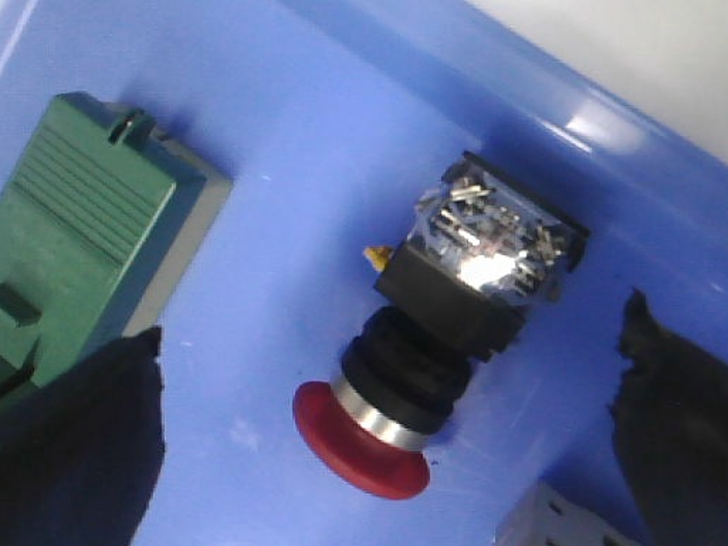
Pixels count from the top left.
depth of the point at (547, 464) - 18.6 centimeters
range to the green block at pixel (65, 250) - 18.7 centimeters
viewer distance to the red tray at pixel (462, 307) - red tray not found
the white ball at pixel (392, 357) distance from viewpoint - not in this picture
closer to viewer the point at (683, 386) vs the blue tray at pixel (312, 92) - the point at (683, 386)
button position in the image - (436, 336)
